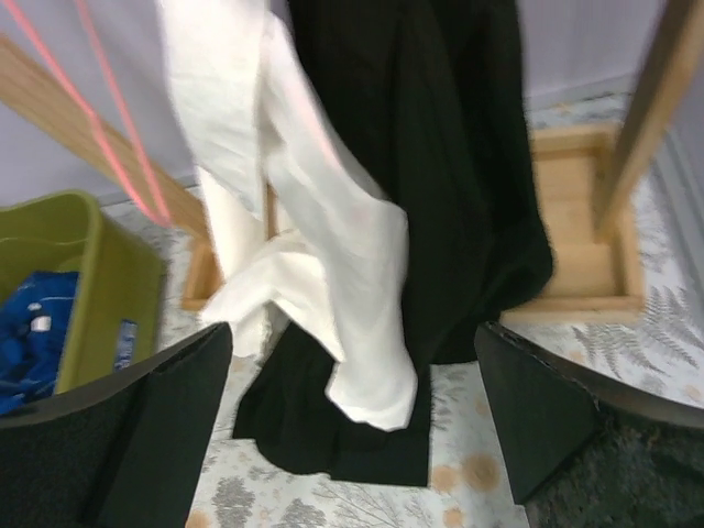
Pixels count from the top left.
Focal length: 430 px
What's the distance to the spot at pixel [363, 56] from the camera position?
Roughly 203 mm
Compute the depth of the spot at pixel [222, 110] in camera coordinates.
Roughly 184 mm
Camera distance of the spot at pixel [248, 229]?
Roughly 508 mm
